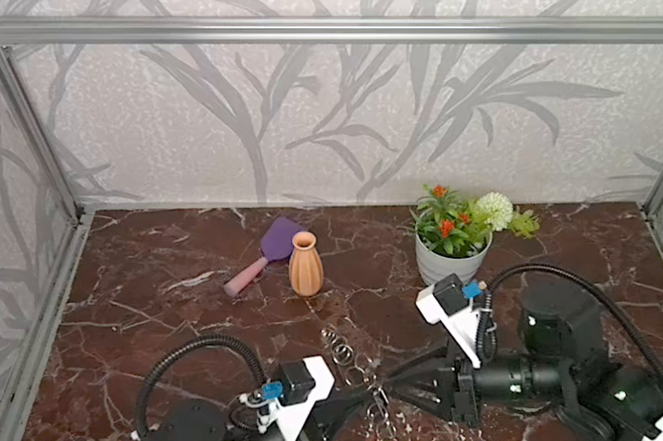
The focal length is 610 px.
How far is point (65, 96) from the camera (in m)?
1.069
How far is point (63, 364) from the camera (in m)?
1.008
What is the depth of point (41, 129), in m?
1.097
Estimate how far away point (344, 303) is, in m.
1.085
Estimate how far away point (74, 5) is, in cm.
94.6
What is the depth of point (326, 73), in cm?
104.8
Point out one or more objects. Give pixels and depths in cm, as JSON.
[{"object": "orange ribbed vase", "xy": [306, 272], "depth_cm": 103.4}]
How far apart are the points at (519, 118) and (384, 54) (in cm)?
29.0
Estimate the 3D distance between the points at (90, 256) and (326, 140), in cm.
49.9
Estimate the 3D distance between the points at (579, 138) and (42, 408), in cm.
105.0
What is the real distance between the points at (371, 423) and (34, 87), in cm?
82.7
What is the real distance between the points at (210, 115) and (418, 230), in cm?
43.0
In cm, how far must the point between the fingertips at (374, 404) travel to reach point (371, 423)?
2.8
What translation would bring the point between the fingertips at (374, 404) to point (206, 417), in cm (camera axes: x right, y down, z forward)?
-15.3, -1.6, -11.4
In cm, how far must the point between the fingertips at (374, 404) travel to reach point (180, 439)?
21.4
